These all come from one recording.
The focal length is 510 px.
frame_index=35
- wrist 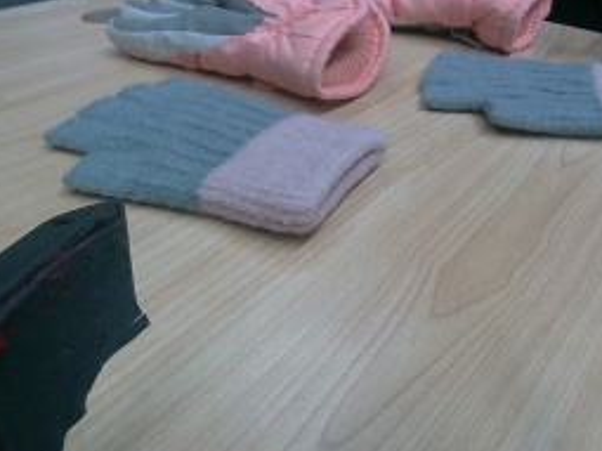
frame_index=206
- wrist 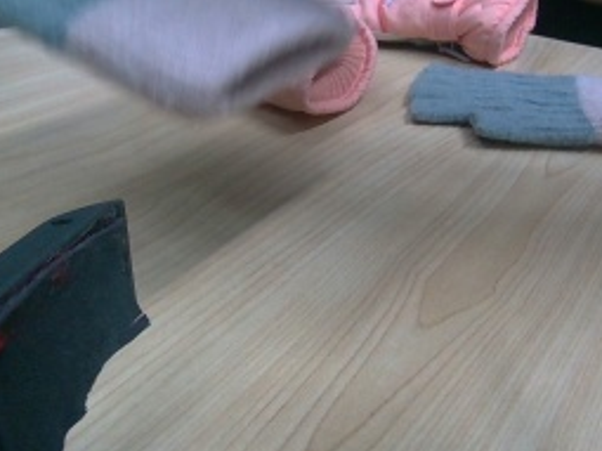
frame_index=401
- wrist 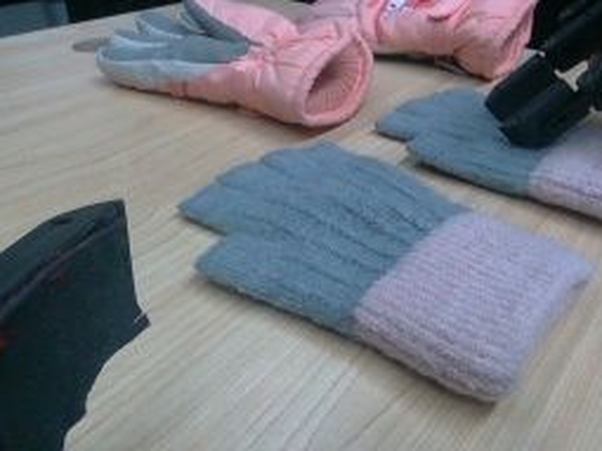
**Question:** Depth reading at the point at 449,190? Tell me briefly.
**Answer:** The point at 449,190 sits 25.1 cm from the camera.

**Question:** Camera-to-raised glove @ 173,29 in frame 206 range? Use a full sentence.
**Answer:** The raised glove @ 173,29 in frame 206 lies at roughly 14.5 cm from the camera.

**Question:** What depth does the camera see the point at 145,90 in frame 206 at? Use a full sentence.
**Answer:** The camera is separated from the point at 145,90 in frame 206 by 14.2 cm.

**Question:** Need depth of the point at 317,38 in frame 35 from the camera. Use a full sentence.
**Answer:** The camera is separated from the point at 317,38 in frame 35 by 27.7 cm.

